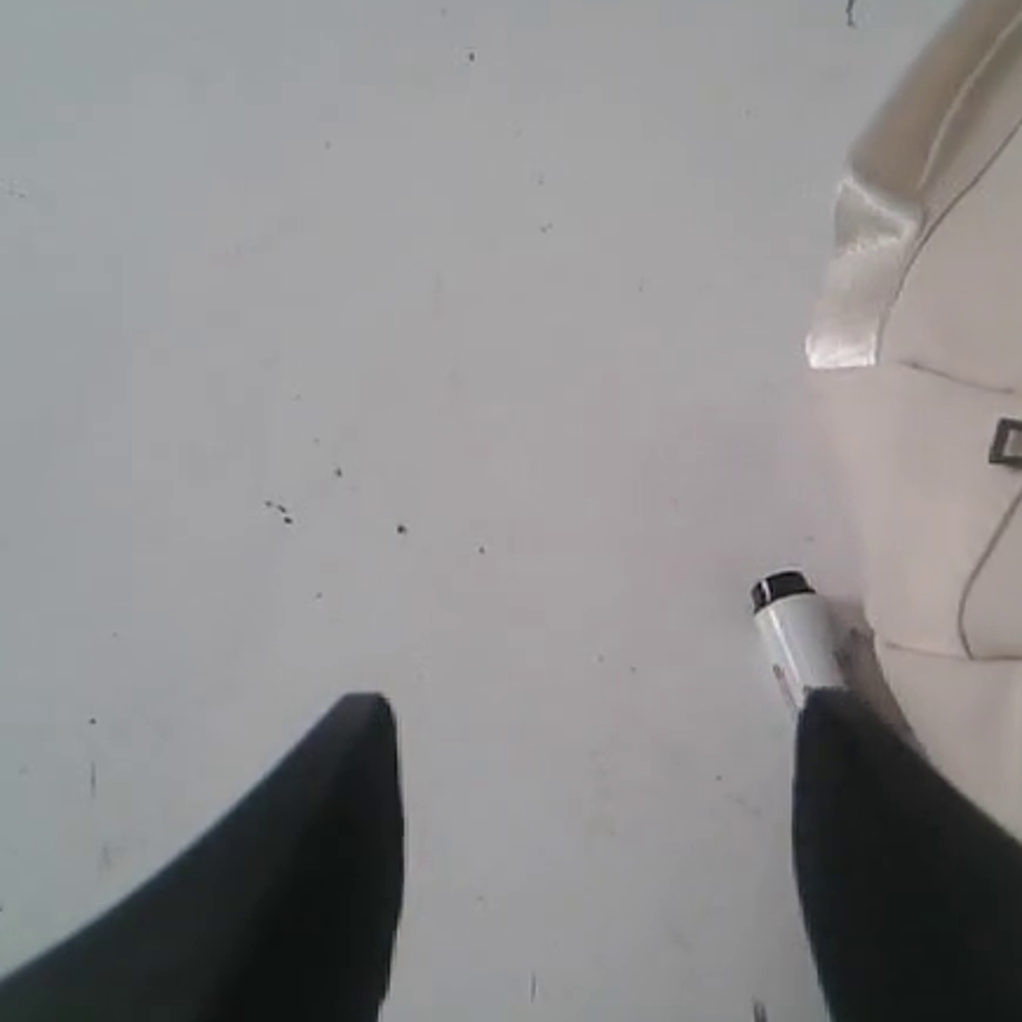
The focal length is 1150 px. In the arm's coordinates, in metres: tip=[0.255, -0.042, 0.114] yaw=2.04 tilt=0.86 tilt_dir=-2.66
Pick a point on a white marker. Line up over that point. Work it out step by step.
White marker: at (788, 642)
Spot straight below the gripper: (593, 924)
Offset right in the picture: about 0.039 m
Offset up in the picture: about 0.052 m
Picture right, in the arm's axes = (cos(yaw), sin(yaw)) = (cos(2.04), sin(2.04)) = (-0.452, 0.892)
Picture up, in the arm's axes = (-sin(yaw), cos(yaw)) = (-0.892, -0.452)
Move = offset right * picture right + offset up * picture up = 0.039 * (-0.452, 0.892) + 0.052 * (-0.892, -0.452) = (-0.064, 0.011) m
Goal = tip + move = (0.255, -0.042) + (-0.064, 0.011) = (0.191, -0.031) m
Length of the move = sqrt((-0.064)^2 + 0.011^2) = 0.065 m
Lined up already (within 0.02 m)? 0.065 >= 0.02, so no
